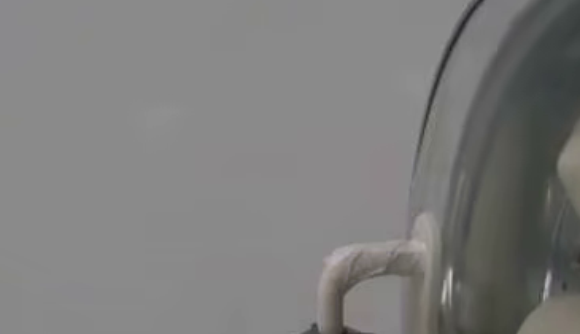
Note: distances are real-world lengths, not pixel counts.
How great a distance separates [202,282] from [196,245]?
1.37 inches

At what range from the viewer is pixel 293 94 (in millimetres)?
505

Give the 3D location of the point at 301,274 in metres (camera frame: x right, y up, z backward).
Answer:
(0.010, -0.101, -0.486)

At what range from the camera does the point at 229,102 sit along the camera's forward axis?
0.504 metres

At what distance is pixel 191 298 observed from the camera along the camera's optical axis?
48.4cm

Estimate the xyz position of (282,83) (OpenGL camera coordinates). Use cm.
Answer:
(-0.7, 7.8, -50.7)

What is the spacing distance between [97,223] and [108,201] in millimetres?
23

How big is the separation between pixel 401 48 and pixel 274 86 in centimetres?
12.8

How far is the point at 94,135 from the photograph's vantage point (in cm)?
50.2

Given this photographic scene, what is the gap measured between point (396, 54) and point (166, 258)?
29.3 centimetres

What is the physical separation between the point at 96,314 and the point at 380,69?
0.356 m

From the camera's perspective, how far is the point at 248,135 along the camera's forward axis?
500 mm

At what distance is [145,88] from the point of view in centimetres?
50.7

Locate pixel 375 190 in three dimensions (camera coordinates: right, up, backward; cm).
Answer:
(8.1, -2.2, -49.5)

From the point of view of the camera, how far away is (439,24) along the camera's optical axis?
1.694 ft

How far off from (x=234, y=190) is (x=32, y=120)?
0.667 ft

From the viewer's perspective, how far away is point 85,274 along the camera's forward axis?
489 mm

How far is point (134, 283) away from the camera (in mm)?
487
